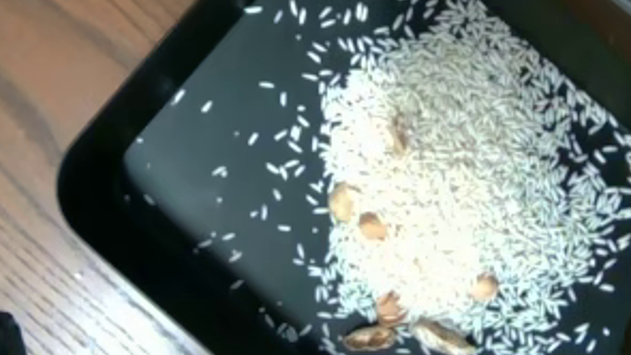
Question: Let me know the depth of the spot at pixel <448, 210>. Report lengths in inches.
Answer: 11.8 in

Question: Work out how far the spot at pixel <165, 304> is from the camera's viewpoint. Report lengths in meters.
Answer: 0.289 m

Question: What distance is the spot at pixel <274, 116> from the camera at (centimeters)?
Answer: 29.9 cm

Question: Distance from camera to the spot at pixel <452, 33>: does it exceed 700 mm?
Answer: no

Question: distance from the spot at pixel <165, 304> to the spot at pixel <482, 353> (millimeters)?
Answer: 136 mm

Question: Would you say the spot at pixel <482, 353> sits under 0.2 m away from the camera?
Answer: no

